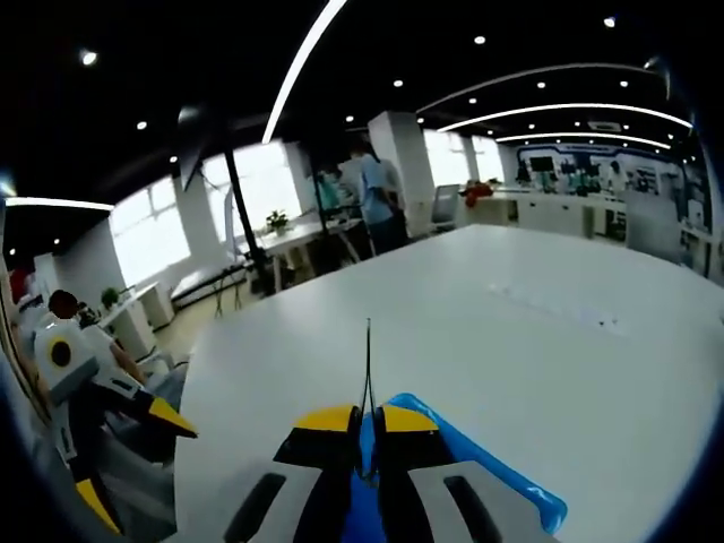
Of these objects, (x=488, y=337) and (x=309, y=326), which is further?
(x=309, y=326)

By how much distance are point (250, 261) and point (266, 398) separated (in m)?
0.596

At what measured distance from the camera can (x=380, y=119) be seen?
10.328 ft

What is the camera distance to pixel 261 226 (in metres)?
3.666

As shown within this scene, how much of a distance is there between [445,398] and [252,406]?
0.236 m

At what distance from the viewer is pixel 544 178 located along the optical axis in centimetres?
330.3

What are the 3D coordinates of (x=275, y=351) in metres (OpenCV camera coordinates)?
(-0.152, 0.106, 0.379)

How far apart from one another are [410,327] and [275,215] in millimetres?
2852

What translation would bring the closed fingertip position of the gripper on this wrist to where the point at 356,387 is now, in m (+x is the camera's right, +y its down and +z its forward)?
(-0.014, 0.057, 0.146)

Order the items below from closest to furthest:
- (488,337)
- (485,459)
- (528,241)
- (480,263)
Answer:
1. (485,459)
2. (488,337)
3. (480,263)
4. (528,241)

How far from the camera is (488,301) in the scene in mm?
384

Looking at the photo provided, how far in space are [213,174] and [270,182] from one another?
105.9 centimetres

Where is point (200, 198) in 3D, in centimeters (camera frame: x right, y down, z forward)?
(-271.4, -150.0, 307.4)

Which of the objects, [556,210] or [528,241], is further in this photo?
[556,210]

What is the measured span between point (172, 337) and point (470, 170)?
6.542 m

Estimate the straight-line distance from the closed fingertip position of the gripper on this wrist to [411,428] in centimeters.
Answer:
5.0

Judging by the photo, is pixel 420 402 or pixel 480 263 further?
pixel 480 263

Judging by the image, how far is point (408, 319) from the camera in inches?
15.41

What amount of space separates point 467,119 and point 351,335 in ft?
17.310

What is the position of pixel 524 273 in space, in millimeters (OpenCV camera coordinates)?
(356, -35, 448)

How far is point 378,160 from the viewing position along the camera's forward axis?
1705 millimetres

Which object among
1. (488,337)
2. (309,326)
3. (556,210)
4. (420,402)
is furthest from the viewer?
(556,210)

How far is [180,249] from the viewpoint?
3.079 meters

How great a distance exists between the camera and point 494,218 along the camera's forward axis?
2495mm

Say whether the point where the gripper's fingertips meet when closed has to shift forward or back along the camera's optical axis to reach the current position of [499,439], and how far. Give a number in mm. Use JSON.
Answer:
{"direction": "forward", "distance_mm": 34}

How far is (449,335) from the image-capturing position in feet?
1.070

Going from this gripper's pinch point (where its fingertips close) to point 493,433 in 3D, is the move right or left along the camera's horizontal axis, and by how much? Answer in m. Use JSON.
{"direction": "right", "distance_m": 0.115}
